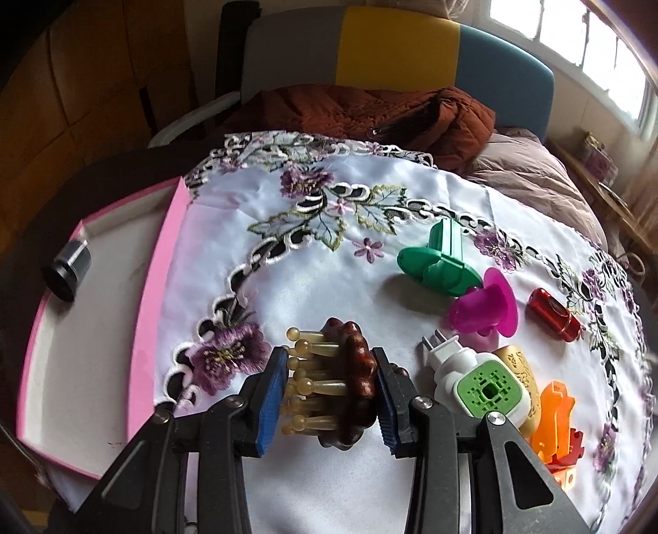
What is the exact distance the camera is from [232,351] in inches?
6.13

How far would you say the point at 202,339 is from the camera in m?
0.166

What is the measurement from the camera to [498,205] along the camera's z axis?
0.890 feet

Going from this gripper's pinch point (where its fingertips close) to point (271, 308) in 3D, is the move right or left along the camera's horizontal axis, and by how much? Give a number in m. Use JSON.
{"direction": "left", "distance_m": 0.040}

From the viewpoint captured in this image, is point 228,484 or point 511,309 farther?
point 511,309

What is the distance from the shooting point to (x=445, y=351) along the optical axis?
0.480ft

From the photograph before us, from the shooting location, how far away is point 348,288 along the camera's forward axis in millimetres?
189

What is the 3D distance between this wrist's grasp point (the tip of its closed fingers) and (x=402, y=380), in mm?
49

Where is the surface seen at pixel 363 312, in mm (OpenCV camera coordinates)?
(26, 18, 179)

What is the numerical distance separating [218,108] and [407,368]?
3.036 feet

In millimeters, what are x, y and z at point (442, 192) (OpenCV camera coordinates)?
(143, -119, 275)

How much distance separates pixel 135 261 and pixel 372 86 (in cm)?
78.9

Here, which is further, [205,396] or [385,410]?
[205,396]

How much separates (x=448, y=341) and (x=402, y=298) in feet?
0.168

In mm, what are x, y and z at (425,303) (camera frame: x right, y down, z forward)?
(77, 12, 186)

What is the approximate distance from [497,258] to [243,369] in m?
0.254

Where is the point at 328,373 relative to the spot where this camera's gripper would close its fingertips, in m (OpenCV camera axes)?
(-0.001, -0.001, -0.028)

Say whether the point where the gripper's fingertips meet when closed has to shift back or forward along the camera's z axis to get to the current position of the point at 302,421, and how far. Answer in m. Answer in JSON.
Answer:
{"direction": "back", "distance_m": 0.039}

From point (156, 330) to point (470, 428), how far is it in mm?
199

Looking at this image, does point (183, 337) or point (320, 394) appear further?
point (183, 337)

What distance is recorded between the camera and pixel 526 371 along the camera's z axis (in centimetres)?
13.0

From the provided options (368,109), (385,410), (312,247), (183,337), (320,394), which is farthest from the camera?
(368,109)

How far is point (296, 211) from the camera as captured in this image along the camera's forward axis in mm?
239

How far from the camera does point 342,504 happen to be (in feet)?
0.346

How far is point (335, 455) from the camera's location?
12.4cm

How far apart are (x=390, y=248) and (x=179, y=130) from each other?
71.7 cm

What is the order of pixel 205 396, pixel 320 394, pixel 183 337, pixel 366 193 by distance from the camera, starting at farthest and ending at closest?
pixel 366 193 > pixel 183 337 > pixel 205 396 > pixel 320 394
